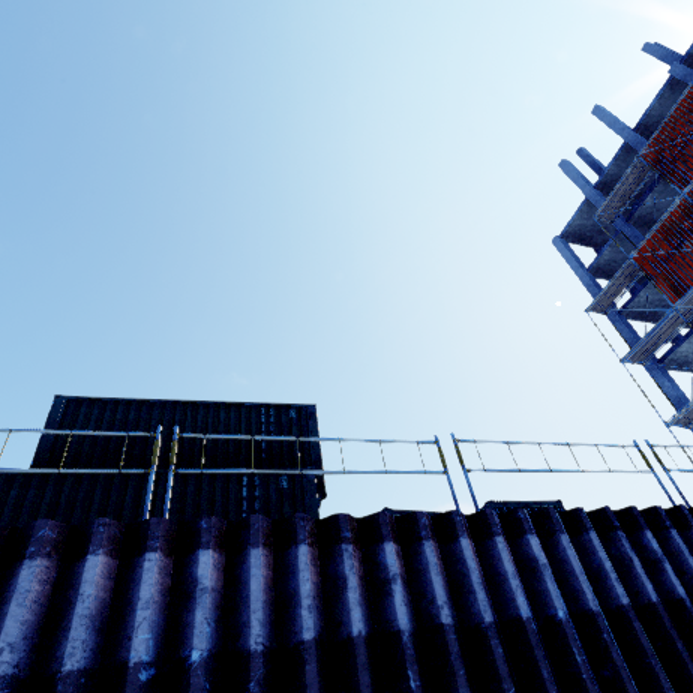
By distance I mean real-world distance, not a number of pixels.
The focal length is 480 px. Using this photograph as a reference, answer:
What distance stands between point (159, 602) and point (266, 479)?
5.12m

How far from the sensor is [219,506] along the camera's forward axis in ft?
30.2

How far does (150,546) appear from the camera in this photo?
4.93m

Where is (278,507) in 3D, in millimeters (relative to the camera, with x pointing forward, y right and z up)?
(9497, -1290, -3060)

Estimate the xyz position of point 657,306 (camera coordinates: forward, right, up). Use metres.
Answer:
(28.32, 18.93, 2.47)

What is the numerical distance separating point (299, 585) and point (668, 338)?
26199 millimetres

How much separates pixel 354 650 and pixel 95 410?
8883 mm

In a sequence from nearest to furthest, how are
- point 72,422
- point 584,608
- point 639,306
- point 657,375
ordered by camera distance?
point 584,608, point 72,422, point 657,375, point 639,306

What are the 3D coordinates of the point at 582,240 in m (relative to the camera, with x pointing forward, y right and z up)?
(34.13, 17.37, 7.83)

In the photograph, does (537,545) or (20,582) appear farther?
(537,545)

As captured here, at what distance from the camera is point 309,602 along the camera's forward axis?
5.00m

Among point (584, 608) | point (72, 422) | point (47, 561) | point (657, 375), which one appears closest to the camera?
point (47, 561)

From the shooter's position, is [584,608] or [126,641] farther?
[584,608]

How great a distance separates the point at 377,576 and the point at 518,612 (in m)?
1.67

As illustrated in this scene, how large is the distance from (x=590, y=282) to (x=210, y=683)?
31.9 meters

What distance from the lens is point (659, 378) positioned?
2540 cm

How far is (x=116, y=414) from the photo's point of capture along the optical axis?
1143 centimetres

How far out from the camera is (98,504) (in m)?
8.68

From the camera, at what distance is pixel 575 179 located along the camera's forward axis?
3223cm

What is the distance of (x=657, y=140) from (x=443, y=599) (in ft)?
91.3

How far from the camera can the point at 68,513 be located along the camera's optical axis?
849 cm

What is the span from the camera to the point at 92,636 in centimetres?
440
